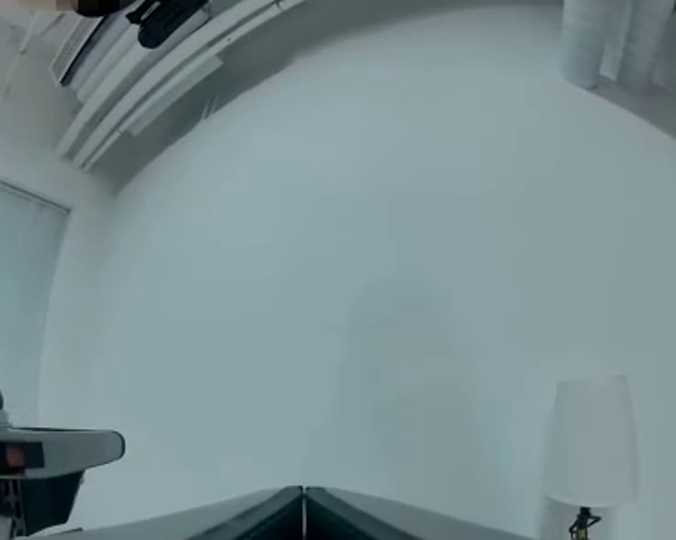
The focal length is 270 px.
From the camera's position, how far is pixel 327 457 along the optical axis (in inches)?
21.24

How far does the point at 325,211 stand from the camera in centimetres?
82.0

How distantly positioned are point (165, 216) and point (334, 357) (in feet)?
3.777

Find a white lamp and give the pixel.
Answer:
(591, 446)

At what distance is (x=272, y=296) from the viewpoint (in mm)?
781

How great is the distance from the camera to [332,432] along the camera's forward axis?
56.1 cm

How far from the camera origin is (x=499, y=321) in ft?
1.740

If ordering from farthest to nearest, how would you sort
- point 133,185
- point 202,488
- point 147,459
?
point 133,185 > point 147,459 > point 202,488

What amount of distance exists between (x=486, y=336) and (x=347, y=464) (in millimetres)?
420

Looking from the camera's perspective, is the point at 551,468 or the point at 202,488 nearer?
the point at 551,468

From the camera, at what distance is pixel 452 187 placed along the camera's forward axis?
69.3 cm

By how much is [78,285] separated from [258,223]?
1501 millimetres

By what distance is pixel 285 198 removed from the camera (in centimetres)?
91.0

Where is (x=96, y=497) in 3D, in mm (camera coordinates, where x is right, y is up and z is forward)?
(-1298, -1138, 790)

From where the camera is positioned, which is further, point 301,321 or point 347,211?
point 347,211

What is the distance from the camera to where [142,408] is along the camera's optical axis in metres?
0.853

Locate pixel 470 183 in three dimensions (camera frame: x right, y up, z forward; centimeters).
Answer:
(33.0, 22.5, 67.9)

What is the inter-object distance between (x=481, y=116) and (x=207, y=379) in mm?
1150
